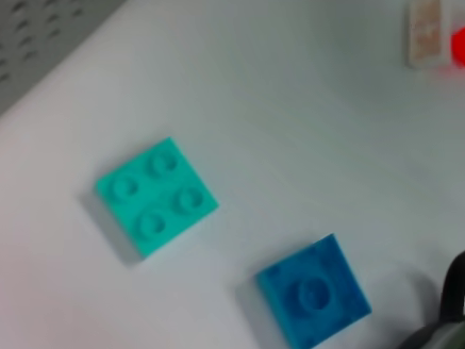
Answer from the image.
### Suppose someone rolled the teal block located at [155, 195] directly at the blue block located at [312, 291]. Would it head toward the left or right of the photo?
right

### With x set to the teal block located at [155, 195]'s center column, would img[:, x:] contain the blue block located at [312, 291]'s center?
yes

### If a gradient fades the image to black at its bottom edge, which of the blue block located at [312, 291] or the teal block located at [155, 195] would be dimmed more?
the blue block

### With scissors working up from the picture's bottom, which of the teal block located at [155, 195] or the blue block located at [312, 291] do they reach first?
the blue block

